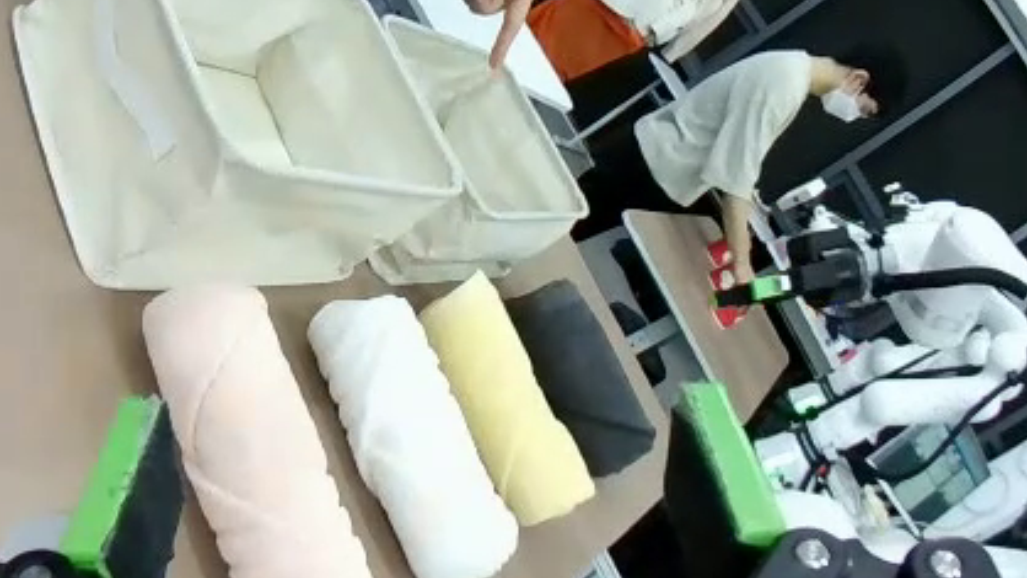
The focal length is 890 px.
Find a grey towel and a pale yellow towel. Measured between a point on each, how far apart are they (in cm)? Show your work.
Grey towel: at (585, 384), depth ≈ 86.7 cm
Pale yellow towel: at (529, 453), depth ≈ 69.6 cm
Offset across the image ≈ 8.1 cm
Depth offset = 86.7 - 69.6 = 17.1 cm
Distance = √(offset across the image² + depth offset²) = √(8.1² + 17.1²) = 18.9 cm
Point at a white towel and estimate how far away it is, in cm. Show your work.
Pixel: (409, 436)
Opposite edges: (359, 464), (461, 415)
Size in the image = √((461 - 359)² + (464 - 415)²) = 113 px
Real size ≈ 7.9 cm
Distance = focal length · real size / size in the image = 890 · 7.9 / 113 = 62.2 cm
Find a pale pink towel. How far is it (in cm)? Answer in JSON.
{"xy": [256, 471], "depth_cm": 45.0}
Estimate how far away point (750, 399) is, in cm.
208.4
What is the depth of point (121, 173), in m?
0.51
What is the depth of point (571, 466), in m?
0.70
